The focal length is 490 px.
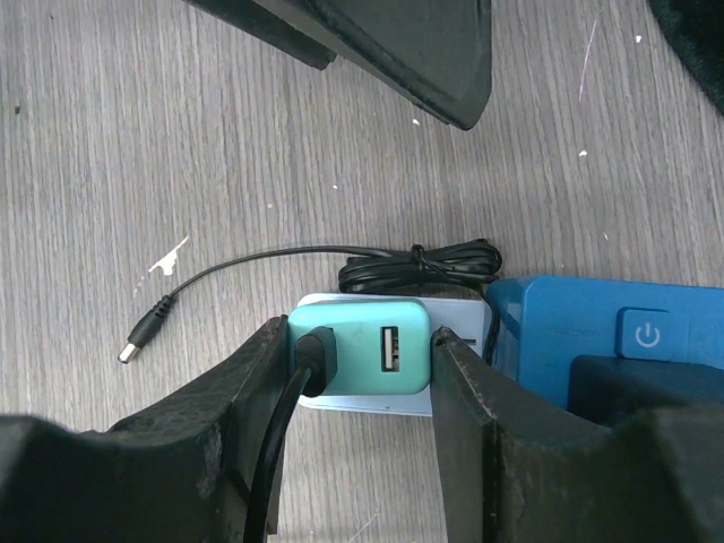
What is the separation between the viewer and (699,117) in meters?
0.202

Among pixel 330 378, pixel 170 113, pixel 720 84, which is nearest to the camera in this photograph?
pixel 330 378

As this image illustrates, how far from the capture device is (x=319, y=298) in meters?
0.206

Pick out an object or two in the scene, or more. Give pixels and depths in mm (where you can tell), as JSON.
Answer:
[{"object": "teal plug", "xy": [375, 360], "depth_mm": 132}, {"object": "bundled black cable", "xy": [420, 263]}]

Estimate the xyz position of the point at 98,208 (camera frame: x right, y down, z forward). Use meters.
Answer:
(-0.122, -0.029, 0.228)

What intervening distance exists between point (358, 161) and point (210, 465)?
16.7cm

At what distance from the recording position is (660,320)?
4.50 inches

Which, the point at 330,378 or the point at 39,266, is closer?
the point at 330,378

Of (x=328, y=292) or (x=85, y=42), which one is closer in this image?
(x=328, y=292)

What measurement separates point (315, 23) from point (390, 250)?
5.28 inches

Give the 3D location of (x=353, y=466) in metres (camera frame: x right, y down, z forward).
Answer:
(-0.004, 0.083, 0.207)

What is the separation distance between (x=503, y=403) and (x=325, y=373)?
5.0 cm

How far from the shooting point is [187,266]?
22.1 centimetres

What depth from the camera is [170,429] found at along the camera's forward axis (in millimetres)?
71

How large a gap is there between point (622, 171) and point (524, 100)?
52mm

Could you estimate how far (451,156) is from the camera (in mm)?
212

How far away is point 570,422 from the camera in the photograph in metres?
0.075

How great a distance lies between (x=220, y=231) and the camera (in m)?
0.221
